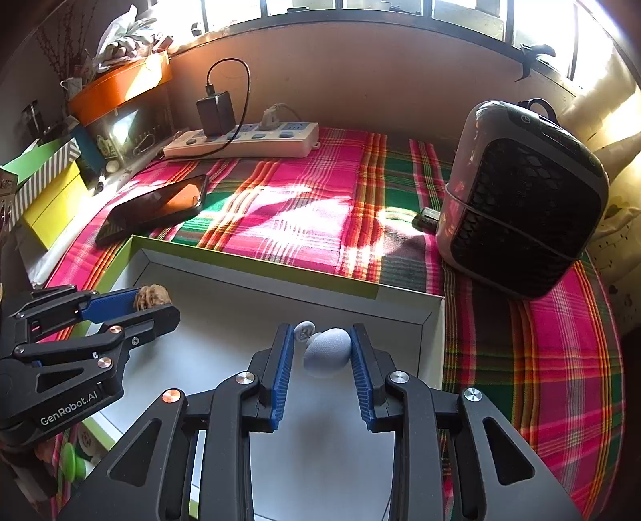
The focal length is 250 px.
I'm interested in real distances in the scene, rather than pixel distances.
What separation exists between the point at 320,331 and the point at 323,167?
7.98 inches

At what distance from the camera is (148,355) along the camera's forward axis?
0.139 meters

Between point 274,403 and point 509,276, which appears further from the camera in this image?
point 509,276

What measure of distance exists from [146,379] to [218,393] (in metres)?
0.115

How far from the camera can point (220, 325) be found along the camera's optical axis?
154mm

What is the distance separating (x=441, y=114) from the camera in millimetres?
306

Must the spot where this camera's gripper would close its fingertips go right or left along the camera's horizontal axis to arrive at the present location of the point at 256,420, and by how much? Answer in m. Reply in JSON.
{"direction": "left", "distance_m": 0.019}

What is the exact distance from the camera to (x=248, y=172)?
0.278 meters

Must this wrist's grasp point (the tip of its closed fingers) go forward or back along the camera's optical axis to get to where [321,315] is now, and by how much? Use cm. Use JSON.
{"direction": "forward", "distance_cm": 2.7}

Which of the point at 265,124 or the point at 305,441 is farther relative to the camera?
the point at 265,124

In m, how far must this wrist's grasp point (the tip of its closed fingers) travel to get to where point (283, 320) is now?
0.035

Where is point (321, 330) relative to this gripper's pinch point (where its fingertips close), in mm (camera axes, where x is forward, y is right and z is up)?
(22, 1, -2)

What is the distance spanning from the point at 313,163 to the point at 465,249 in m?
0.208

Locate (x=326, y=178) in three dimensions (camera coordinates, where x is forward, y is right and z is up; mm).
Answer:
(259, 9, 99)

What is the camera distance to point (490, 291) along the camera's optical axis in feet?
0.532

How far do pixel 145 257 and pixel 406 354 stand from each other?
226 mm

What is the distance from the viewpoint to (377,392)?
0.224ft

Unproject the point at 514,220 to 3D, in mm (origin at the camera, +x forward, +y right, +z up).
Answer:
(114, 119, 30)

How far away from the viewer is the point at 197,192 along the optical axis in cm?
24.1

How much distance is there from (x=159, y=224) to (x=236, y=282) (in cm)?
13.8

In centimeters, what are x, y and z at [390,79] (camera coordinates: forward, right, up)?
(29.5, 11.3, 30.0)

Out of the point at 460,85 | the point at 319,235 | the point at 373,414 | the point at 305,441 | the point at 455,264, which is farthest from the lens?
the point at 460,85

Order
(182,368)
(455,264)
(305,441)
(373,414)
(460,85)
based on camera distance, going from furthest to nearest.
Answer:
(460,85)
(455,264)
(182,368)
(305,441)
(373,414)

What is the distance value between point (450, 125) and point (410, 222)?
10.12 inches

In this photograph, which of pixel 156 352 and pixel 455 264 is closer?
pixel 156 352

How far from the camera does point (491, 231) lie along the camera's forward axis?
12.9cm

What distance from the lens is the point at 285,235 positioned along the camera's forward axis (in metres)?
0.205
